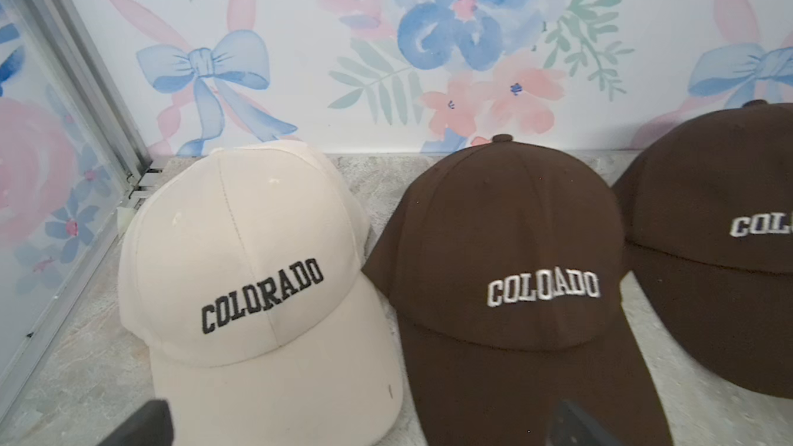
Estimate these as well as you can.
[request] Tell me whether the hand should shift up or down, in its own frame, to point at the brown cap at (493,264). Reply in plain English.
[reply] For pointing at the brown cap at (493,264), the required vertical shift in the tool frame is down.
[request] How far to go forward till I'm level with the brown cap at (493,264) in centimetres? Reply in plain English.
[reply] Only counting the approach direction, the brown cap at (493,264) is forward of the fingertip plane by 14.5 cm.
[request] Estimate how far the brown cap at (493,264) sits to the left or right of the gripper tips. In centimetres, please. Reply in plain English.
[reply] Measured left/right from the fingertips, the brown cap at (493,264) sits 8.5 cm to the right.
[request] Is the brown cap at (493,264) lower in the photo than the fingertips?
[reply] No.
